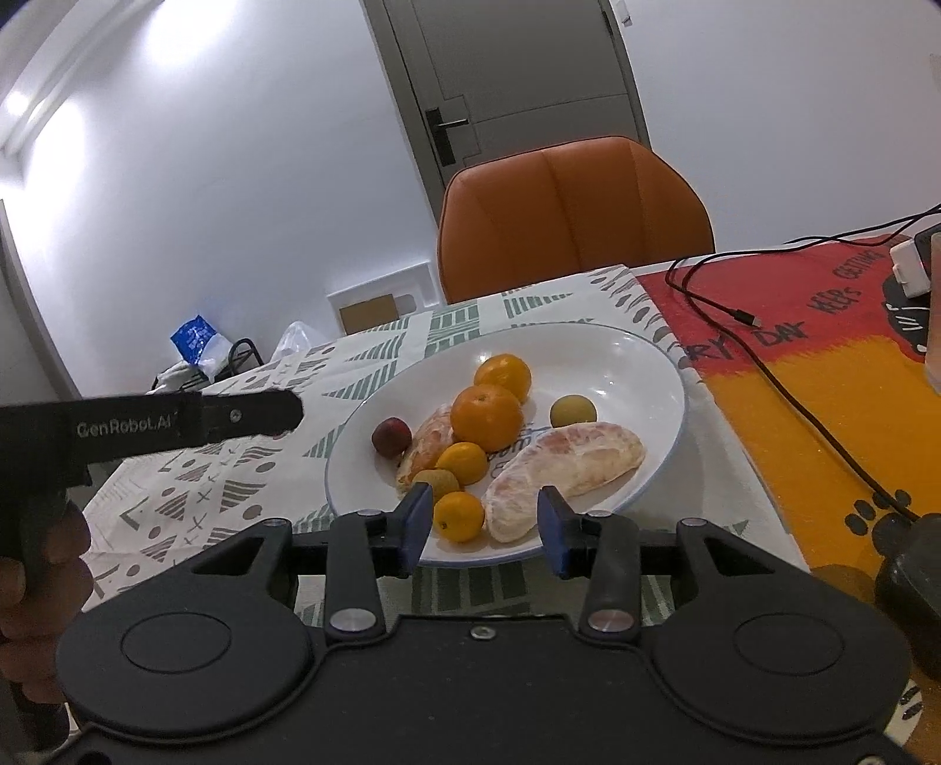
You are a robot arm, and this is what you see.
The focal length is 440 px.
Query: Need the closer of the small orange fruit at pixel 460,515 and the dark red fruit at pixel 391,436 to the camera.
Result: the small orange fruit
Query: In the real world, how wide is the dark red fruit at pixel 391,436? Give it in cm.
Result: 2.3 cm
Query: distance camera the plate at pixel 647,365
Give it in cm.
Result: 23.9 cm
